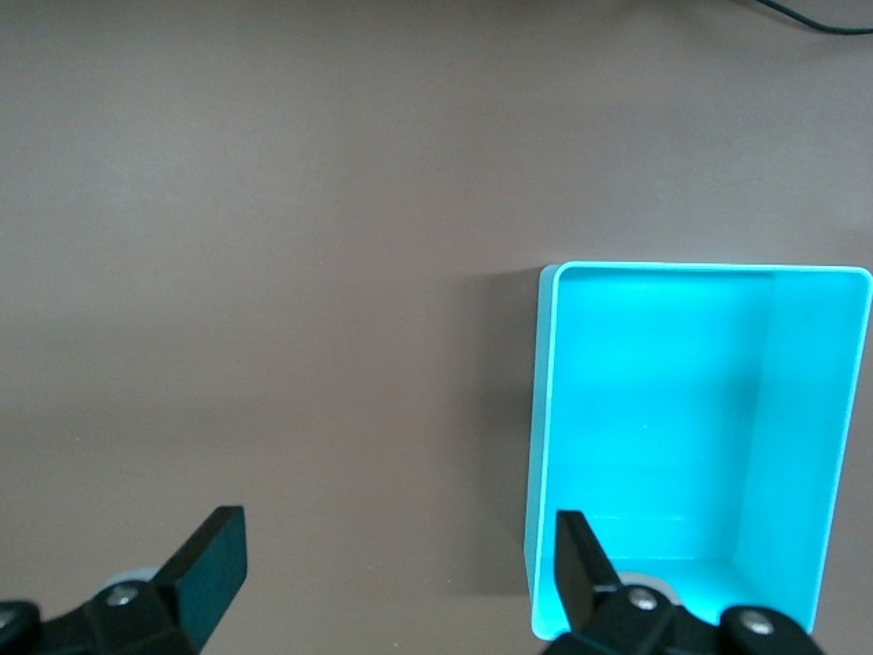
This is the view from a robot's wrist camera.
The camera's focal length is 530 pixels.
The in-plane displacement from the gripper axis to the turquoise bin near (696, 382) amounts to 0.261 m right and 0.031 m down.
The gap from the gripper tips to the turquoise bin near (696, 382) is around 0.428 m.
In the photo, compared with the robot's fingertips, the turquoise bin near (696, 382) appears higher.
